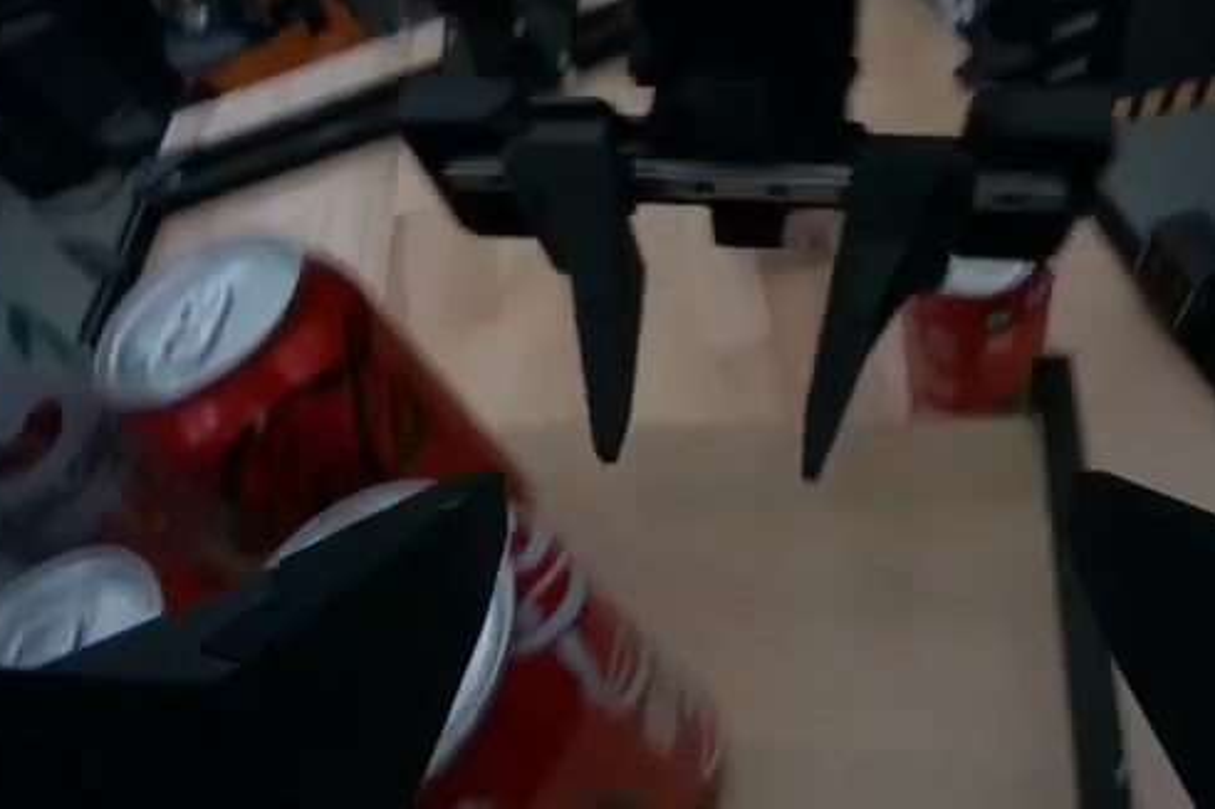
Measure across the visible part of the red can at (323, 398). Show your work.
Physical span ≈ 5.8 cm
Endpoints: (219, 491), (398, 331)
Span in the image = √((398 - 219)² + (491 - 331)²) = 240 px
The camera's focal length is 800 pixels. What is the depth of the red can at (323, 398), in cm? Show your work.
Depth = focal length × physical span / span in the image = 800 × 5.8 / 240 = 19.3 cm
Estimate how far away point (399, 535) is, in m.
0.082
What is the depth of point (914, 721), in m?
0.217
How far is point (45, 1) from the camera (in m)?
2.152
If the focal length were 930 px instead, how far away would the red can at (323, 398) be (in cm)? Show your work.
Depth = focal length × physical span / span in the image = 930 × 5.8 / 240 = 22.5 cm
